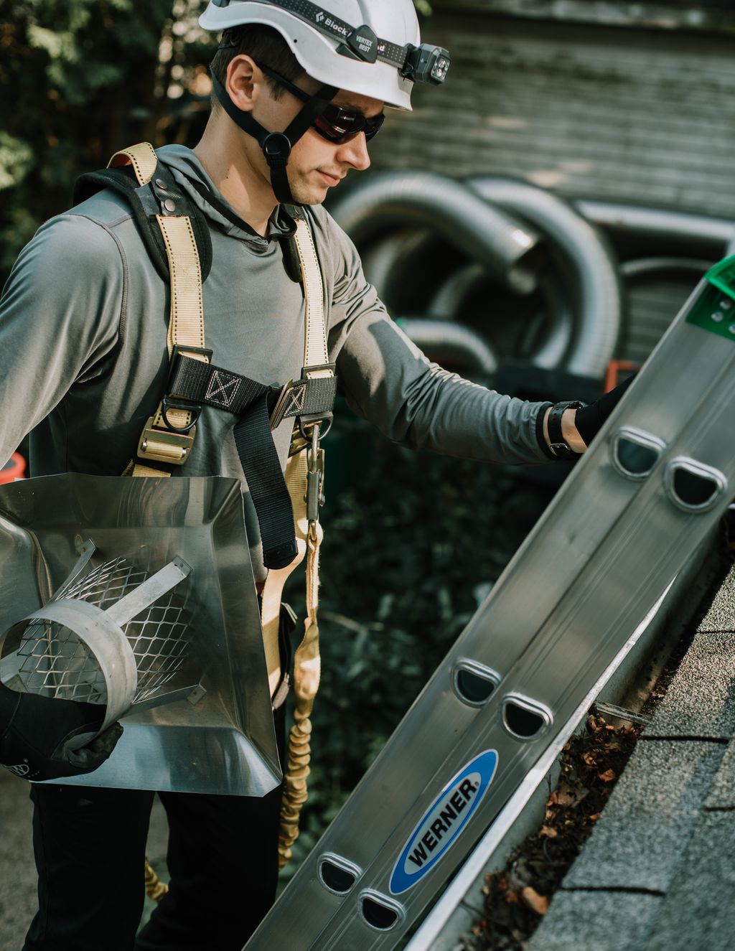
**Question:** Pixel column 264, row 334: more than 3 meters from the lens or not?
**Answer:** No.

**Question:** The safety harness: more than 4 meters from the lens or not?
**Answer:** No.

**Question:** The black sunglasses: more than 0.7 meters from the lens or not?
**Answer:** Yes.

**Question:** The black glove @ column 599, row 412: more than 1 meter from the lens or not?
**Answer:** Yes.

